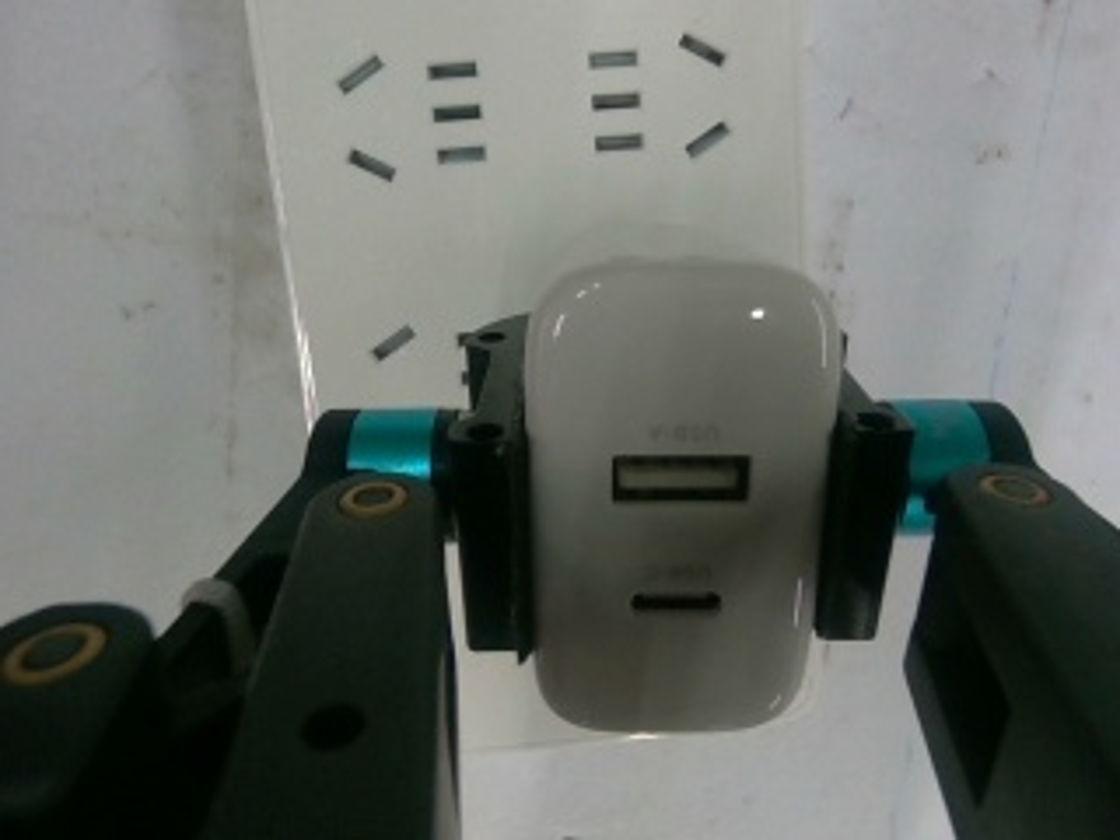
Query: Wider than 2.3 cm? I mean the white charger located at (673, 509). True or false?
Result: True
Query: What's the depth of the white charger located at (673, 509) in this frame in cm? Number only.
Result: 9.0
